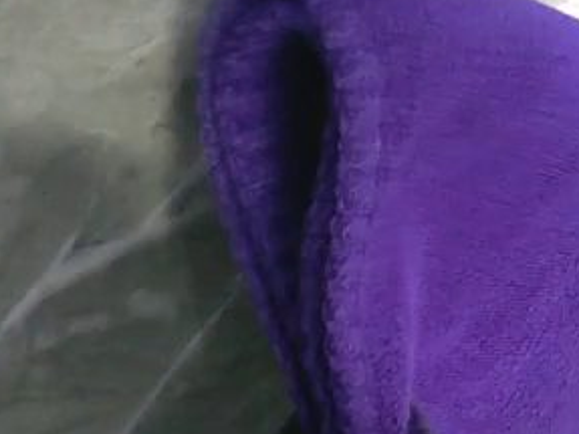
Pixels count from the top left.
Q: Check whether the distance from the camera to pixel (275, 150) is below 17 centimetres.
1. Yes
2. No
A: 1
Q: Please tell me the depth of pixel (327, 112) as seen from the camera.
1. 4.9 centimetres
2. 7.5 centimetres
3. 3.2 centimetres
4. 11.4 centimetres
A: 4
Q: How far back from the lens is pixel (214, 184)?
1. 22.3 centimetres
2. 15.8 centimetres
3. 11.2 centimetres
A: 3
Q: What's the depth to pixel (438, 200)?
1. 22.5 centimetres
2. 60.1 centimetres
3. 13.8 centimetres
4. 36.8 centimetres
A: 3
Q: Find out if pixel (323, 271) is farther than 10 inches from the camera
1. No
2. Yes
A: 1
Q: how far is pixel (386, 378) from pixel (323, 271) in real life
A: 1.8 centimetres
